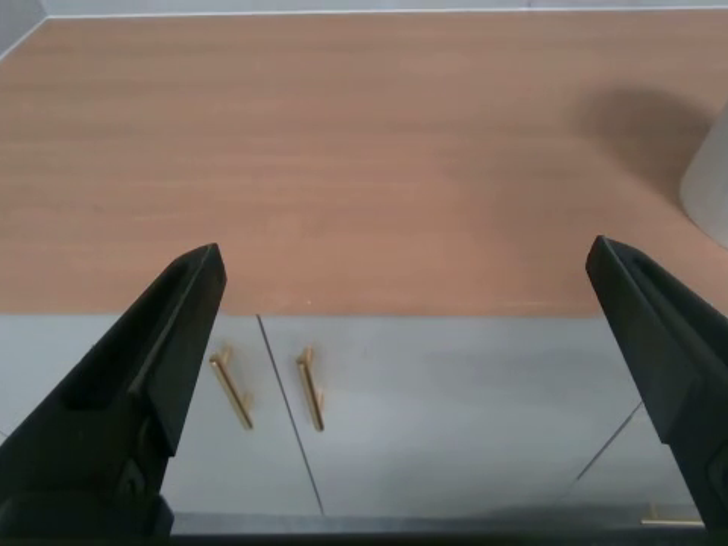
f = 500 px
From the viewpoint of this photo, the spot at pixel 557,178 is 51 centimeters away.
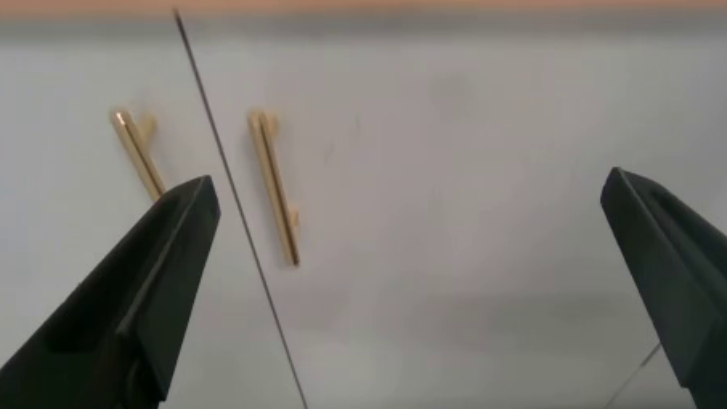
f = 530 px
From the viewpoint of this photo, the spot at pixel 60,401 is 7 centimeters away.
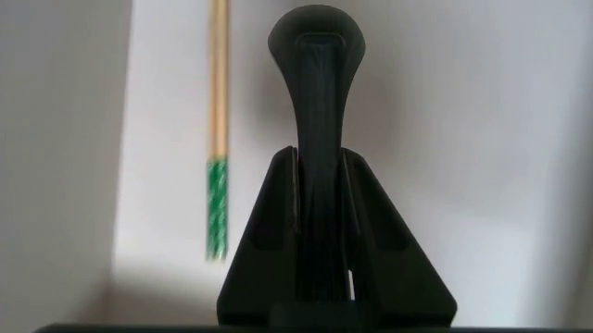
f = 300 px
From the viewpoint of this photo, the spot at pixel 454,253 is 22 centimeters away.
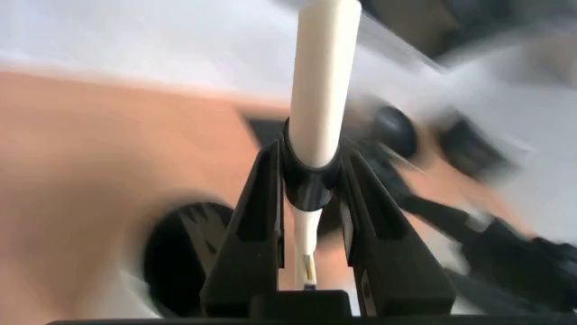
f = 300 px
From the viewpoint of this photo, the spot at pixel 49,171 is 44 centimeters away.
